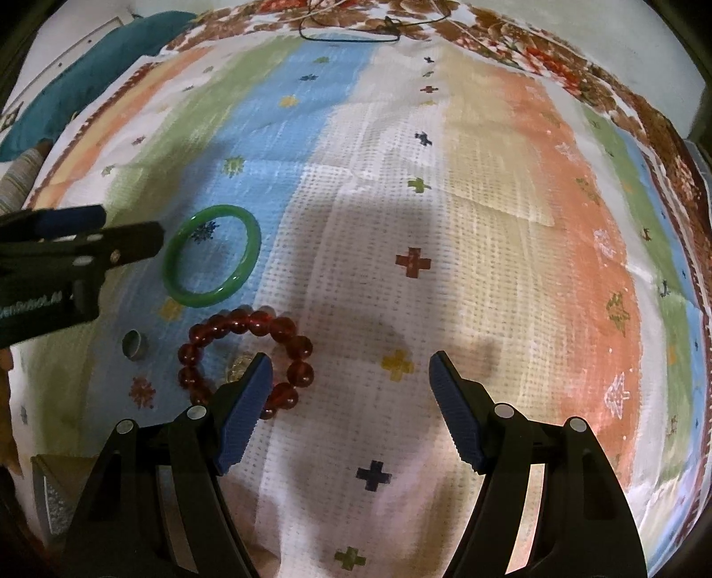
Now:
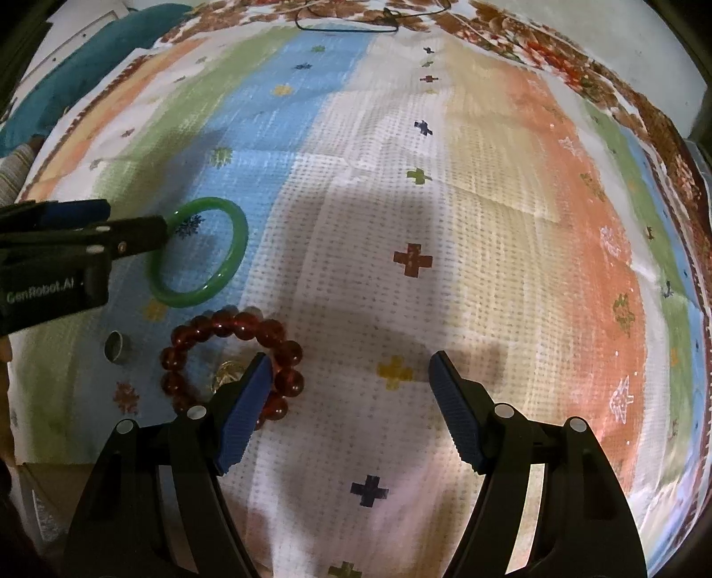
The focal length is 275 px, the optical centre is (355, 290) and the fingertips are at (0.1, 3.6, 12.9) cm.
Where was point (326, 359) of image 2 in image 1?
[334, 353]
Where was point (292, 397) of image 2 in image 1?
[303, 388]
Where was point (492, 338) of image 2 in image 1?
[487, 334]
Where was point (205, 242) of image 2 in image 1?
[220, 246]
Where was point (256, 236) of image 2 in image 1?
[269, 242]
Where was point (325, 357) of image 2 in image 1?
[333, 351]
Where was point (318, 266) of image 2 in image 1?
[326, 269]
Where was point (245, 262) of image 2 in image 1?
[258, 265]
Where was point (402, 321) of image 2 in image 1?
[403, 318]
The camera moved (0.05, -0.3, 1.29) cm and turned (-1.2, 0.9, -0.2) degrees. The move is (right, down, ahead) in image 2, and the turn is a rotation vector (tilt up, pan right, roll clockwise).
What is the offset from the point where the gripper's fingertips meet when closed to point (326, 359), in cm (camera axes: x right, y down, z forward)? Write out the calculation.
In image 1: (334, 353)
Lens distortion: small
Without the rotation = (334, 353) rotated by (1.2, -0.9, 0.2) degrees = (330, 347)
Shift in y = 347 - 359 = -12 px
Pixels from centre = 347 - 290 = 57 px
Depth = (focal length * move down - pixels from centre * move ahead) / shift = (275 * (-0.3) - 57 * 1.29) / (-12) = (-82.5 - 73.53) / (-12) = -156.03 / (-12) = 13.0 cm
Right of the camera = (x - centre x) * depth / focal length = (326 - 355) * 13.0 / 275 = -1.4 cm
Down from the camera = (y - centre y) * depth / focal length = (359 - 290) * 13.0 / 275 = 3.3 cm
Offset = (right, down, depth) - fingertips = (-1.4, 3.3, 13.0) - (0.1, 3.6, 12.9) = (-1.5, -0.3, 0.1) cm
Is that point where the fingertips would close? yes
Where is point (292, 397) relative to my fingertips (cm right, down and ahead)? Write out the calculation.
In image 1: (303, 388)
Lens distortion: too large to triangulate
Depth by eye ≈ 11.6 cm
Right of the camera ≈ -2.9 cm
Down from the camera ≈ 4.9 cm
Offset = (right, down, depth) - fingertips = (-2.9, 4.9, 11.6) - (0.1, 3.6, 12.9) = (-3.0, 1.3, -1.3) cm
Is that point where the fingertips would close? maybe
